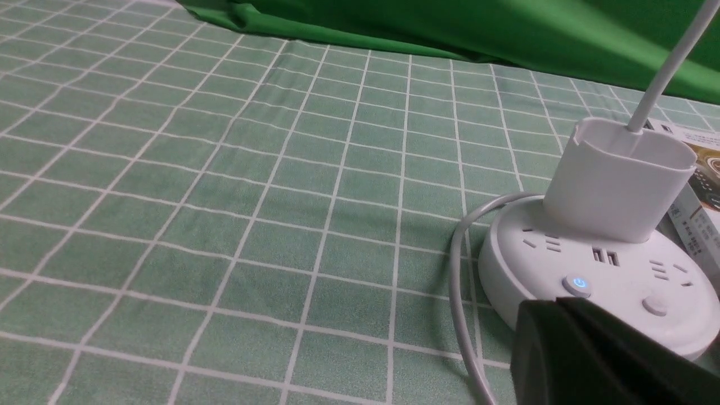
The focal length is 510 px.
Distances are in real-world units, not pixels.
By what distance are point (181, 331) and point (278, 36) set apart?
449 mm

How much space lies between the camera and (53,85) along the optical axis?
45.0cm

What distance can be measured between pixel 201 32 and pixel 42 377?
0.461m

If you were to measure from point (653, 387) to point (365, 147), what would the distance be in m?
0.370

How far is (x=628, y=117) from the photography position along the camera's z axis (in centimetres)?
56.8

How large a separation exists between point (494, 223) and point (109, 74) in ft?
1.251

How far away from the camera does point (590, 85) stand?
0.637 m

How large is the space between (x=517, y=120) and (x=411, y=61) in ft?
0.537

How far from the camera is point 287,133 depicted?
43.8 cm

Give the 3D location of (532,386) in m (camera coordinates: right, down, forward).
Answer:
(0.033, 0.034, 0.098)

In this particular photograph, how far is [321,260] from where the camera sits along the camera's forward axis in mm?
318

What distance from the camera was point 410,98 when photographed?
0.532m

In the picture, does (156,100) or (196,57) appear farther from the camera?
(196,57)

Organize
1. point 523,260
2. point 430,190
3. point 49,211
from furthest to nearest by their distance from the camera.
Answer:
point 430,190 > point 49,211 > point 523,260

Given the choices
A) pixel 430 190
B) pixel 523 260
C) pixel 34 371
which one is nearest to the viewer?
pixel 34 371

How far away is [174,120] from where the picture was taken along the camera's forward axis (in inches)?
16.92

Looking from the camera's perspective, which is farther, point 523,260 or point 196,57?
point 196,57

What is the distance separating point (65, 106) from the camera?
1.389 feet

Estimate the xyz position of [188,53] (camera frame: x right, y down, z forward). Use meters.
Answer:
(-0.185, -0.166, 0.544)

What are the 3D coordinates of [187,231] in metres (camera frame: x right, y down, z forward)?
(-0.110, 0.014, 0.322)

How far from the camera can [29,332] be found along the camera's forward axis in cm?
24.7

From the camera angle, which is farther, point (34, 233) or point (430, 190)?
point (430, 190)

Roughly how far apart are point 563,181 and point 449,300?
4.14 inches
